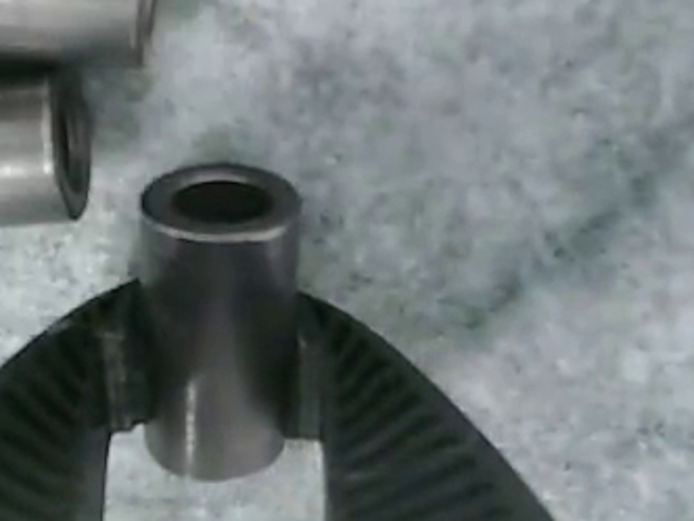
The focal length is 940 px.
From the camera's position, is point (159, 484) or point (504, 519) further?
point (159, 484)

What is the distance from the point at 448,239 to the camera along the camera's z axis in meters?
0.119

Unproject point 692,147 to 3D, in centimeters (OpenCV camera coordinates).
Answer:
(4.1, -1.4, 11.5)

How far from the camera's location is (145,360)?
11.1 centimetres

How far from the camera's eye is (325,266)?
12.0 centimetres

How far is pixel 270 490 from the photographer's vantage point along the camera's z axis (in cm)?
13.5

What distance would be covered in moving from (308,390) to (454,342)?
23 mm

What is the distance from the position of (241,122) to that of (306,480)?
0.053 metres

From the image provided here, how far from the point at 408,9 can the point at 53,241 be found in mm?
52

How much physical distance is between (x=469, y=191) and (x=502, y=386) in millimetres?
28

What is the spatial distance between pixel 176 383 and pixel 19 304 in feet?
0.085

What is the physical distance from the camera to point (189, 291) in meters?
0.101

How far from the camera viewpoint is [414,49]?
0.108 meters

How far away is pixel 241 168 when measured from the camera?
11.0 cm

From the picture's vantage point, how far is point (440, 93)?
0.362 feet

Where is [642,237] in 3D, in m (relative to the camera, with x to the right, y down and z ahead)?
(0.036, -0.003, 0.120)

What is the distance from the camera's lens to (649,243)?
120mm

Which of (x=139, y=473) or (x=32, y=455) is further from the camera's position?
(x=139, y=473)

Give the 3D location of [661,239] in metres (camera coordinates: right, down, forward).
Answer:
(0.039, -0.003, 0.120)

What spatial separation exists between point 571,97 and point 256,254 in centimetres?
4.2
